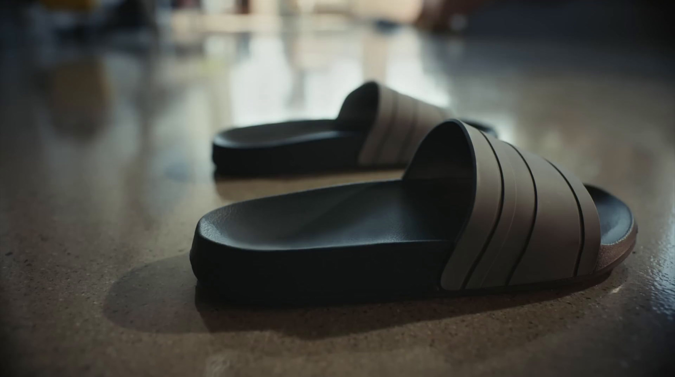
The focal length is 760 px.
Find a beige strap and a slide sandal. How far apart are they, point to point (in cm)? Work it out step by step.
Beige strap: at (510, 211), depth ≈ 42.9 cm
Slide sandal: at (419, 231), depth ≈ 47.0 cm
Gap in the image plane ≈ 4.9 cm
Depth gap = 47.0 − 42.9 = 4.1 cm
Straight-line distance = √(gap in the image plane² + depth gap²) = √(4.9² + 4.1²) = 6.4 cm
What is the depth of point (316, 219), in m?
0.482
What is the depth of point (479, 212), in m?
0.423
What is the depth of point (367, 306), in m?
0.444
